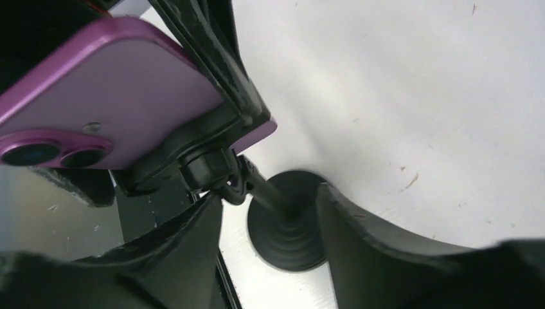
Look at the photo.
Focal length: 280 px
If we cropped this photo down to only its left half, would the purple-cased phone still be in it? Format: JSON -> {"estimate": "yes"}
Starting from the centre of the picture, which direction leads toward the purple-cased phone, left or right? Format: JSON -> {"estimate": "left"}
